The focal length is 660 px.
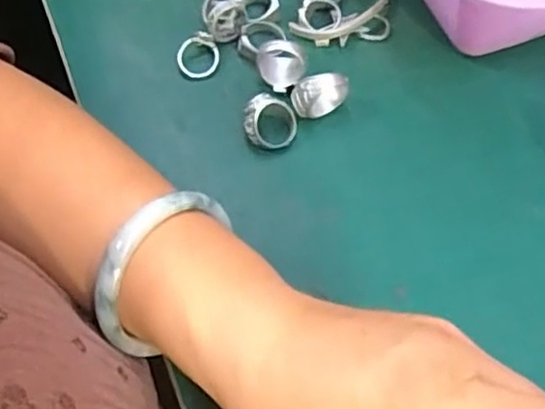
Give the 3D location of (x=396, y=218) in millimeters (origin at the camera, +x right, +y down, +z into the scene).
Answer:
(58, 5, 324)

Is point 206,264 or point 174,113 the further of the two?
point 174,113

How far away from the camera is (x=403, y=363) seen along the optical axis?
19.8cm

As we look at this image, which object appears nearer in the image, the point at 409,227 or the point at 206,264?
the point at 206,264

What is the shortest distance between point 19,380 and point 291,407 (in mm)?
80

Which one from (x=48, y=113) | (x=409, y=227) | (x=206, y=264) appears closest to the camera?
(x=206, y=264)

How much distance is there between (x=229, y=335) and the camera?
0.221 m

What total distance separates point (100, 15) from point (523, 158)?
24.3 cm

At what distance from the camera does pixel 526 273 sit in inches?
12.45

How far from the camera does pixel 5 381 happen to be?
172 millimetres

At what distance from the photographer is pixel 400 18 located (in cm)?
37.8

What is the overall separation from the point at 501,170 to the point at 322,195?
3.52 inches

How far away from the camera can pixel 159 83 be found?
0.351 m

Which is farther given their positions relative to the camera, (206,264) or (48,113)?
(48,113)

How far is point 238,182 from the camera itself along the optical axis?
1.089 feet

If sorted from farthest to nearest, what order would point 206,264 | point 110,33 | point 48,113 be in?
point 110,33, point 48,113, point 206,264

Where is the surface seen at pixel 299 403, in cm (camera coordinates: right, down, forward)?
(0.7, 5.9, 20.6)

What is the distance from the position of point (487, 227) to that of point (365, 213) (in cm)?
5.7

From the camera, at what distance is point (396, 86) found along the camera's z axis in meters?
0.358

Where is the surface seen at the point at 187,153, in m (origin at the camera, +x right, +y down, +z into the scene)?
(-0.044, -0.027, 0.338)

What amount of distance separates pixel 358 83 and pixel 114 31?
0.464ft

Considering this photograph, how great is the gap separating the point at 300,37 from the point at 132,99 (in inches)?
3.91

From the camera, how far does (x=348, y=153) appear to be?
0.338 meters
